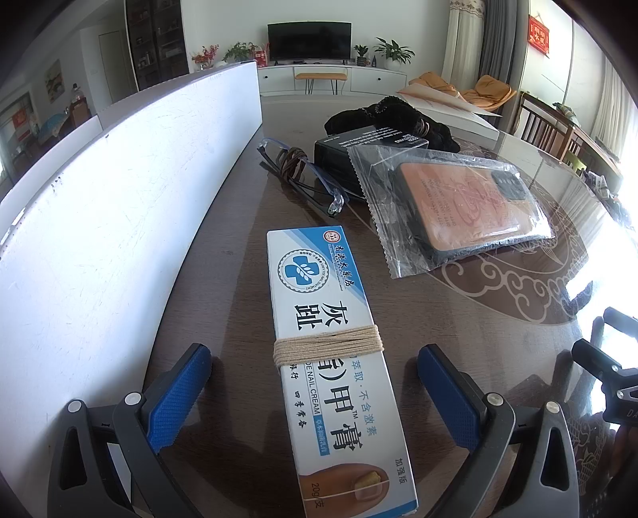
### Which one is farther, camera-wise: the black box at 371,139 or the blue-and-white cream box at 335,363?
The black box

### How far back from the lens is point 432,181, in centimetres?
15.7 centimetres

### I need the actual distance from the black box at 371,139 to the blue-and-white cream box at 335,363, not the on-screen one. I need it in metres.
0.184 metres

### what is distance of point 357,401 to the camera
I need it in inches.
3.1 inches

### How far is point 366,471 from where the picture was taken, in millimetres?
62 millimetres

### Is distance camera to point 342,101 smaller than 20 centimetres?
No

